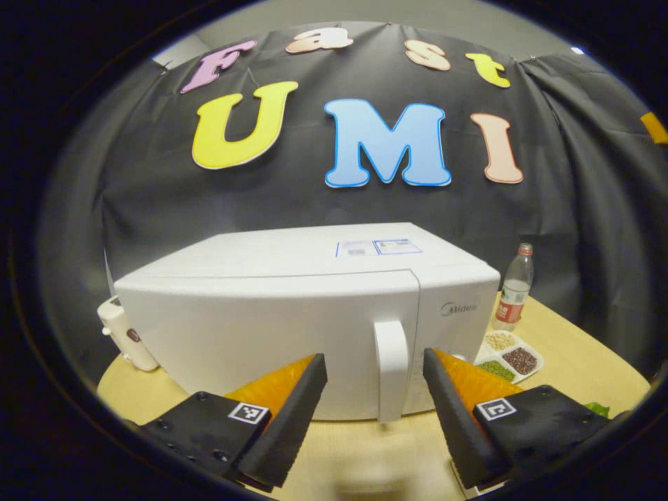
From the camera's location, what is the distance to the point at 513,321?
34.0cm

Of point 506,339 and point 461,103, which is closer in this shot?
point 506,339

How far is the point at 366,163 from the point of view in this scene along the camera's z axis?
1.771ft

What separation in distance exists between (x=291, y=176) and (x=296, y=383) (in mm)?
541

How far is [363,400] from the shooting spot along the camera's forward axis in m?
0.194

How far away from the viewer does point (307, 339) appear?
0.164m

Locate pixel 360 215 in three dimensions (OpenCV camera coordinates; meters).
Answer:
(0.068, -0.104, 0.567)

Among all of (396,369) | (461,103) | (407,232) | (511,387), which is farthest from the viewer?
(461,103)

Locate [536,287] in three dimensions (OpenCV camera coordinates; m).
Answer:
(0.694, 0.146, 0.523)

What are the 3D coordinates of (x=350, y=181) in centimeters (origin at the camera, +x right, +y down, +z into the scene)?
(3.8, -20.3, 54.8)

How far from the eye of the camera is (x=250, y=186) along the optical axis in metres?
0.542

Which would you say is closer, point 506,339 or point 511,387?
point 511,387

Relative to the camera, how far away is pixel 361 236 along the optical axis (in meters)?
0.302

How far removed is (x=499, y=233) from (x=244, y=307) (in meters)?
0.695

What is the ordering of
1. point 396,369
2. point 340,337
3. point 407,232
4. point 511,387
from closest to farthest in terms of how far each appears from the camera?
point 511,387 < point 396,369 < point 340,337 < point 407,232

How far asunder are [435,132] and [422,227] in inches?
12.81

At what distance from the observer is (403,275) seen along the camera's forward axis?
159 mm

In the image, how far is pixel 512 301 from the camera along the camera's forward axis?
1.092ft

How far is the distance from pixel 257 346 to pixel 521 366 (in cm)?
43.5

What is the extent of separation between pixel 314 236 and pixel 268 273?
0.515 feet

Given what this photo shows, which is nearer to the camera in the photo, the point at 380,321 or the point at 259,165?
the point at 380,321

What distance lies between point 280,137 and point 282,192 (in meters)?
0.178

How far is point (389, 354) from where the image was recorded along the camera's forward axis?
0.135m
